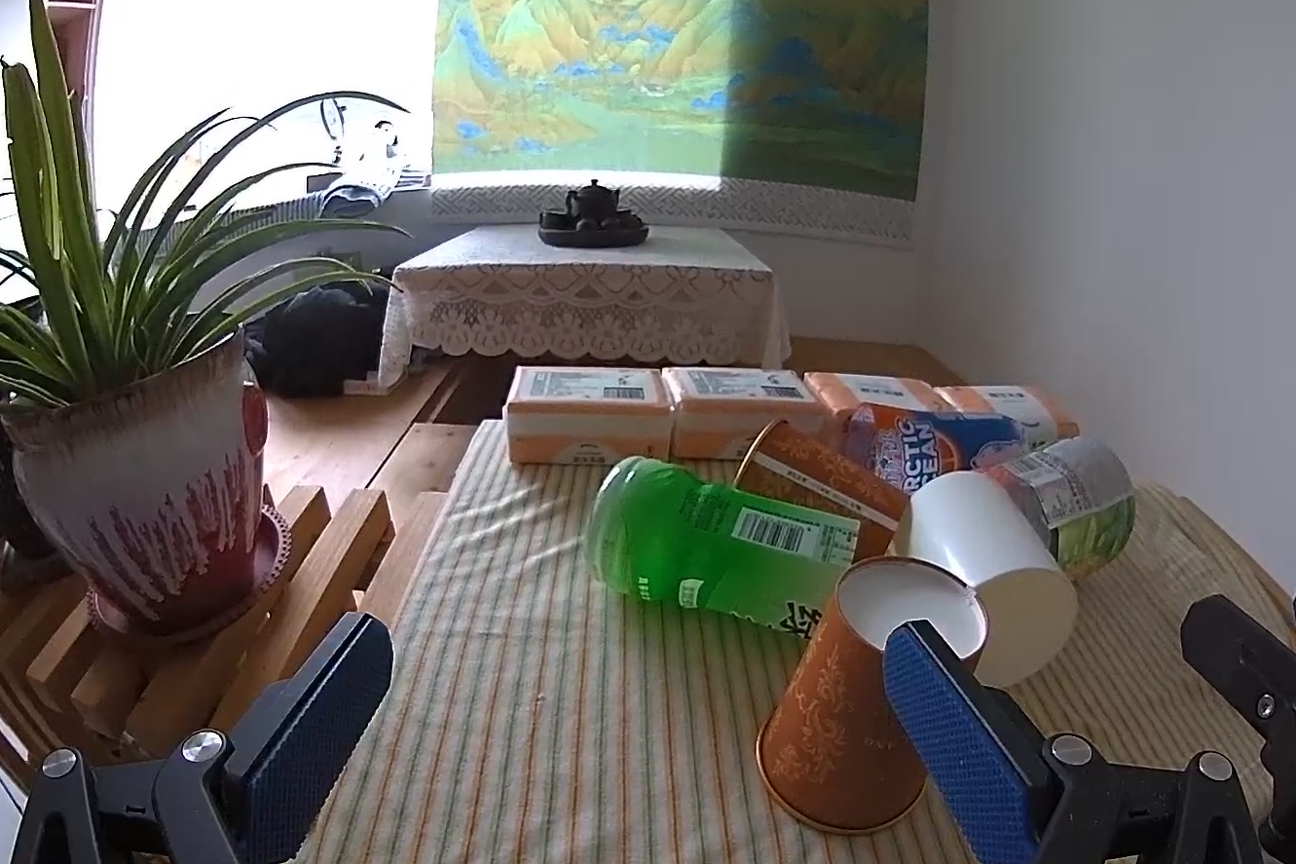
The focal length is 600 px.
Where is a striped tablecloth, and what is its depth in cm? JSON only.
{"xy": [539, 752], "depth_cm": 20.6}
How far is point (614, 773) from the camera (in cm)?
20.0
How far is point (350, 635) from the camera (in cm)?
9.1
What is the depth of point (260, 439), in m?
0.271
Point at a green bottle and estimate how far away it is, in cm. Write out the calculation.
Position in the image: (715, 547)
Endpoints: (699, 611), (736, 488)
Size in pixels = sqrt((736 - 699)**2 + (611 - 488)**2) = 128 px
Physical size ~ 5.7 cm
Distance = focal length * physical size / size in pixels = 600 * 5.7 / 128 = 26.7 cm
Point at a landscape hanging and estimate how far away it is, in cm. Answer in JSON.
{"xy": [676, 31], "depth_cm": 140.7}
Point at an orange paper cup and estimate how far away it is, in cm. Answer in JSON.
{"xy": [841, 723], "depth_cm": 16.4}
